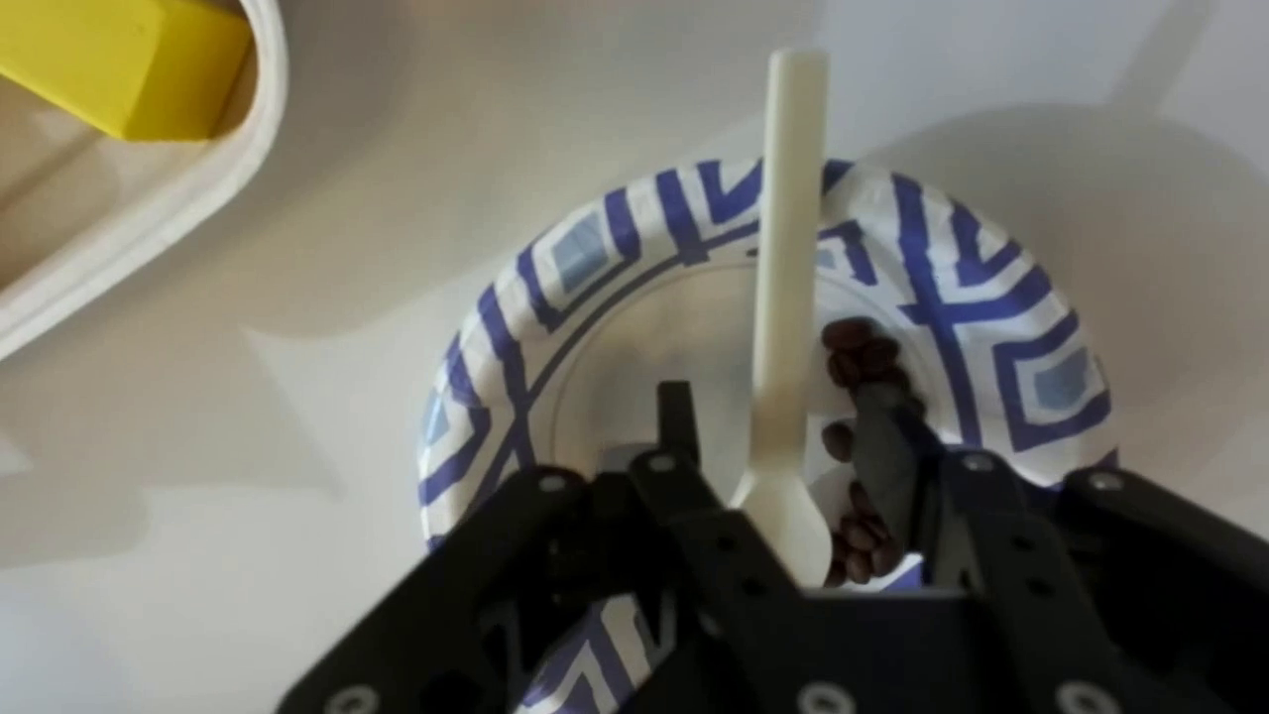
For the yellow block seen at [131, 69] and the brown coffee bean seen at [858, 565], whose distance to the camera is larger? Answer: The brown coffee bean
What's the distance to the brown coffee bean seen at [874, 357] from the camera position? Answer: 0.181 meters
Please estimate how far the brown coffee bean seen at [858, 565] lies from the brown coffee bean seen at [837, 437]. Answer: 0.034 meters
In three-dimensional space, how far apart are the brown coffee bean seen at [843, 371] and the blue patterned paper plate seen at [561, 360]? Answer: 0.071 meters
